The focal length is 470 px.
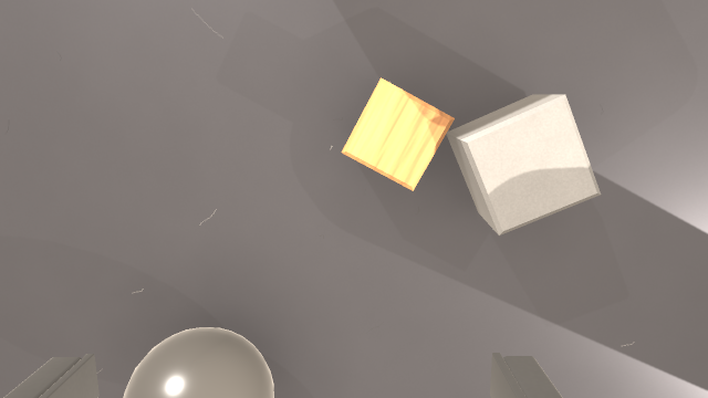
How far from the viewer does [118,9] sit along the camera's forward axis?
7.24 inches

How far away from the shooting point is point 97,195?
20.0cm

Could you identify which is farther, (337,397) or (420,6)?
(337,397)

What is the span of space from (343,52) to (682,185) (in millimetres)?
145

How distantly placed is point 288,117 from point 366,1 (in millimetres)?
54

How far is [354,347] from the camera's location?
0.690 ft

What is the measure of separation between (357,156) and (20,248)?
0.517ft

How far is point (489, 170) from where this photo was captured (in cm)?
15.6

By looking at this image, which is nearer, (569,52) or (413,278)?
(569,52)

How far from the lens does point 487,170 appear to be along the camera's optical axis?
156 mm

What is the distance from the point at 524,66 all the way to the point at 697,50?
6.4cm

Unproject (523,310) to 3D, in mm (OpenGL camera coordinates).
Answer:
(73, -48, -203)

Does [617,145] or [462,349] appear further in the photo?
[462,349]

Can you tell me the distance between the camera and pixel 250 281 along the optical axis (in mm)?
206

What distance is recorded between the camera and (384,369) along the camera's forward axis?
0.212 meters

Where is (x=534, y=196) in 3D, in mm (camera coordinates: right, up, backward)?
(60, 1, -157)

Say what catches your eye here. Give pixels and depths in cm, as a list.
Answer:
- block [397,134]: 16.1 cm

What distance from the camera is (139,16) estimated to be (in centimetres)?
18.4
